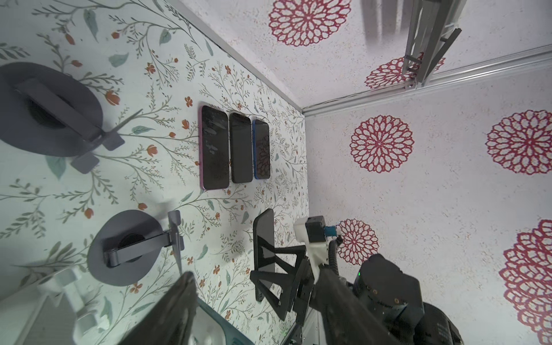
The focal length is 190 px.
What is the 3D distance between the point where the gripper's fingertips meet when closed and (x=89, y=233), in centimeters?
22.3

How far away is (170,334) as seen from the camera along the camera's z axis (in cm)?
6.7

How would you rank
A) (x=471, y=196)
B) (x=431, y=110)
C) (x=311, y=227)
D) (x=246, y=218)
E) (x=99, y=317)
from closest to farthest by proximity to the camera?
(x=99, y=317) < (x=311, y=227) < (x=246, y=218) < (x=471, y=196) < (x=431, y=110)

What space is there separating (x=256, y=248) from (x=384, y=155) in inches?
25.58

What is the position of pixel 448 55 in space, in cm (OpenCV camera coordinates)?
(54.5, -31.0, 55.3)

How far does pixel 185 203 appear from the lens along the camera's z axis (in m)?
0.320

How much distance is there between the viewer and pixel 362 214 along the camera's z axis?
771mm

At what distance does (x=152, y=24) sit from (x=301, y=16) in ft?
0.980

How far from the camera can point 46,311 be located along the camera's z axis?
148 mm

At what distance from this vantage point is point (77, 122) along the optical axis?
0.193 meters

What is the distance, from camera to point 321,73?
0.626 meters

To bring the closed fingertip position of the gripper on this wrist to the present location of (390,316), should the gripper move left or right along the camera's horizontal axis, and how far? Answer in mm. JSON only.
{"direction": "right", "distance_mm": 160}

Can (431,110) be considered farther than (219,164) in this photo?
Yes

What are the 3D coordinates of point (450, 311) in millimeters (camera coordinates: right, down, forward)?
(622, 425, 625)

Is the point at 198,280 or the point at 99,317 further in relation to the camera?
the point at 198,280

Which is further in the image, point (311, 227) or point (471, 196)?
point (471, 196)

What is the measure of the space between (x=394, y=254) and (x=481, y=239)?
240mm

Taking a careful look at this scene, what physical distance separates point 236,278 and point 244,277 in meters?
0.028

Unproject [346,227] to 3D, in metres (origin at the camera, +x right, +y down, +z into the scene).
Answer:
(0.360, 0.222, 0.802)

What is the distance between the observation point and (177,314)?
0.072m

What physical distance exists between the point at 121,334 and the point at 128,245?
0.103m

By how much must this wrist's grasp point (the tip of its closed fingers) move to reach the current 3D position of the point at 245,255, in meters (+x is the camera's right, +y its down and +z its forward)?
(-0.032, 0.129, 0.347)

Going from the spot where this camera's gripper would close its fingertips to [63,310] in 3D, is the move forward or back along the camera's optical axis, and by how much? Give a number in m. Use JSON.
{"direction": "forward", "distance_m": 0.078}

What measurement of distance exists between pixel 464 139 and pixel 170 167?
867 mm

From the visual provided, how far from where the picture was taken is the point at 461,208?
2.034 feet

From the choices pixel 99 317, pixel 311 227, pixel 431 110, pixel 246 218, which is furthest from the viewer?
pixel 431 110

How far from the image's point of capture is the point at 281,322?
566 mm
